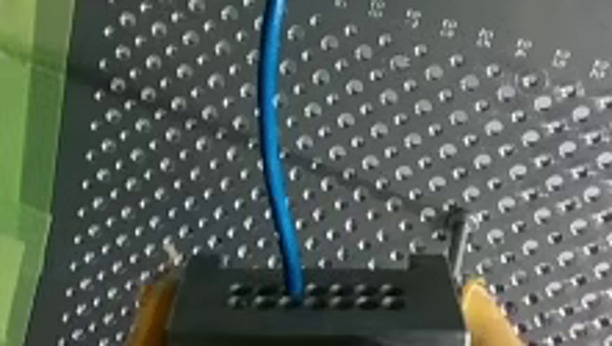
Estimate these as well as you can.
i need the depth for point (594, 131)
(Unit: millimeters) 442
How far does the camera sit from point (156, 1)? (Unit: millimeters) 481
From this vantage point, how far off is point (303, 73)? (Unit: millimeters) 472
